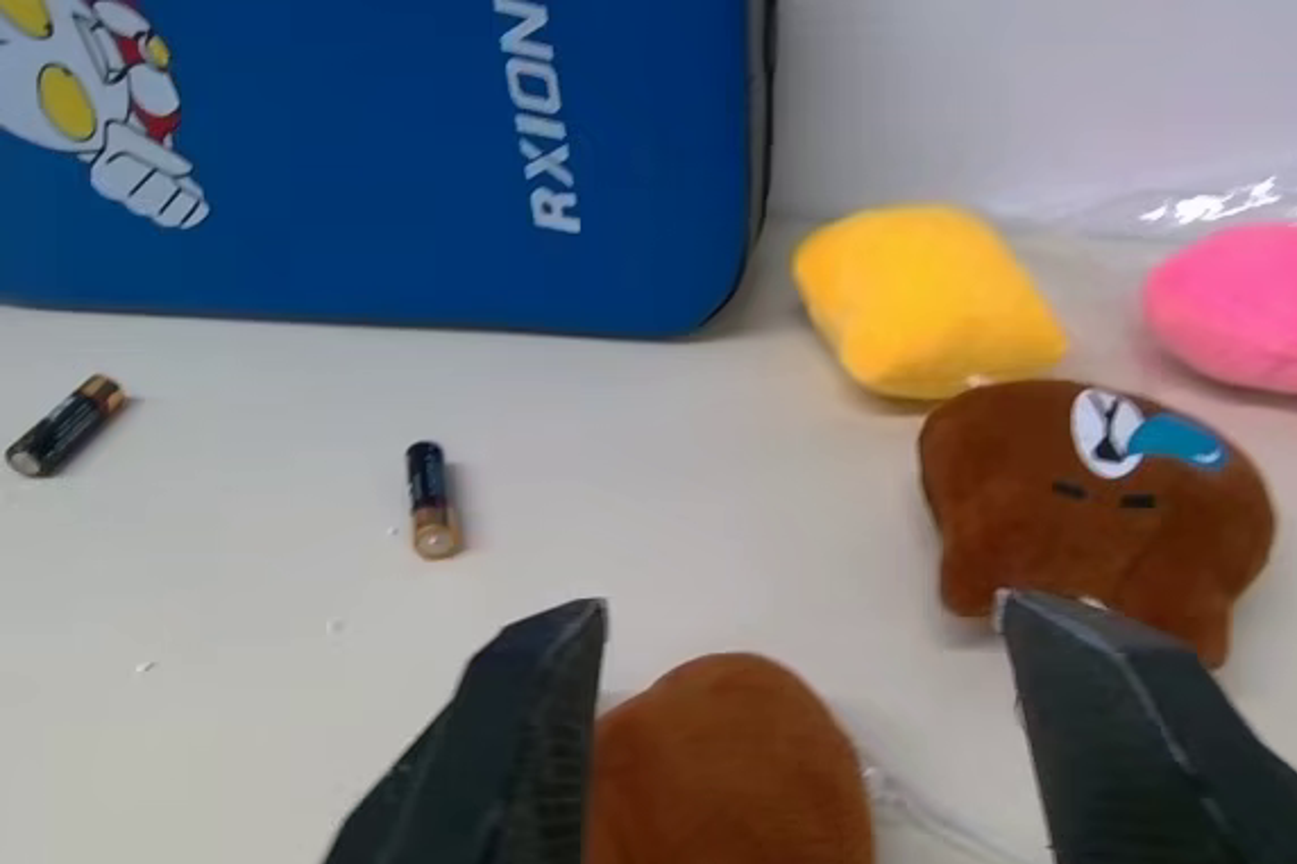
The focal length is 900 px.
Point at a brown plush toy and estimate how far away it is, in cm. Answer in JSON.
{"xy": [1071, 488], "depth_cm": 26.0}
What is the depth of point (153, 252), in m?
0.39
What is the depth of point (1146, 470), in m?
0.26
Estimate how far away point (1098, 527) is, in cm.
25.4
